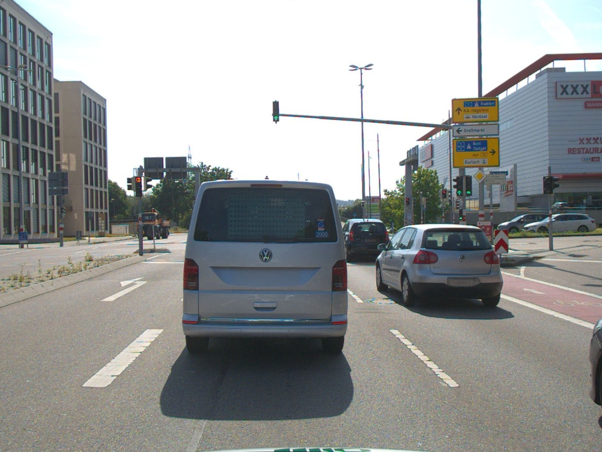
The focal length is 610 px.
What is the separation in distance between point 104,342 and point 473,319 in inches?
219

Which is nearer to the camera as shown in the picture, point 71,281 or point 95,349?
point 95,349

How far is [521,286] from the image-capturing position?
14.4m

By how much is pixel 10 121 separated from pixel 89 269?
195 feet

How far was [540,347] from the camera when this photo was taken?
7512 millimetres

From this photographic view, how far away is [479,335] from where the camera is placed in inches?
327

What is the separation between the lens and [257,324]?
20.3 ft

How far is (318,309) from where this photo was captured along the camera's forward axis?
6226 millimetres

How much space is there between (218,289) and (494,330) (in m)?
4.43

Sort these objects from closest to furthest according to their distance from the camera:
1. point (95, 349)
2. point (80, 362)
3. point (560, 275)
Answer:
point (80, 362) < point (95, 349) < point (560, 275)

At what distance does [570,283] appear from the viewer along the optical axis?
1483 cm

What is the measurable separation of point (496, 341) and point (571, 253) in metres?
18.5

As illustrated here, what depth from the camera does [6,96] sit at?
67.9 meters

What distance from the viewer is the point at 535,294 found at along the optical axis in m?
12.9

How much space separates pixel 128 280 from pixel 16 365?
29.6 feet

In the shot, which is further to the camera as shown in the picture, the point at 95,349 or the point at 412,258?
the point at 412,258

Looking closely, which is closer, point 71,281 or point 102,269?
point 71,281

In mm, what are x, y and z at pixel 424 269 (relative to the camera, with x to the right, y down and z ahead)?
(2131, 706, 10530)

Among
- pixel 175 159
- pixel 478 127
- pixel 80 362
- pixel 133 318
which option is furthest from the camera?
pixel 175 159

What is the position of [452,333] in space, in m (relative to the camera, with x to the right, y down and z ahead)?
(2.06, 1.40, 8.34)

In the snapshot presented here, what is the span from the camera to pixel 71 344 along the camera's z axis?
7474mm

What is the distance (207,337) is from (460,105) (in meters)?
22.2

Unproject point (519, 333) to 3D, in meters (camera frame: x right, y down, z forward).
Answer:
(2.99, 1.41, 8.40)
